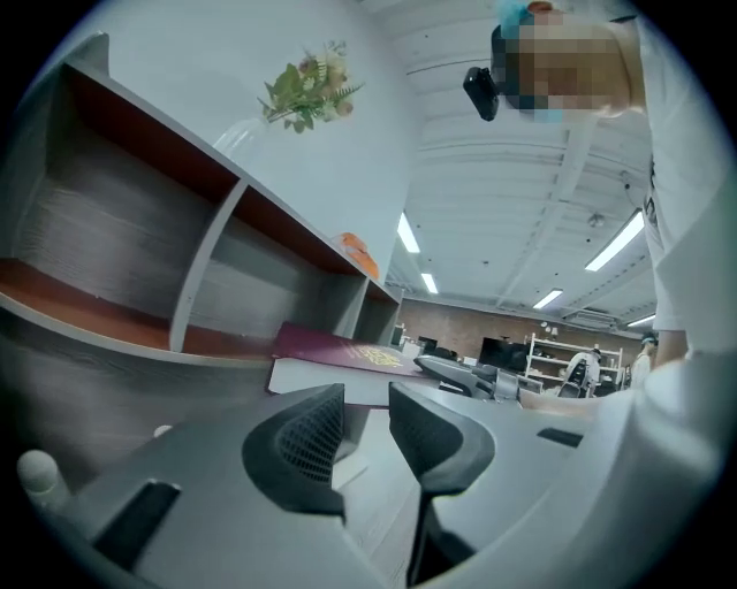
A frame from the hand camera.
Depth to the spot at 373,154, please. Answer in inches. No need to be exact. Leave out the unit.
23
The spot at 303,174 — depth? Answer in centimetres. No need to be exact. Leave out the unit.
35
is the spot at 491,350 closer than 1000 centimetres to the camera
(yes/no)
yes
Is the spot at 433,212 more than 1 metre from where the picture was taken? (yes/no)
yes
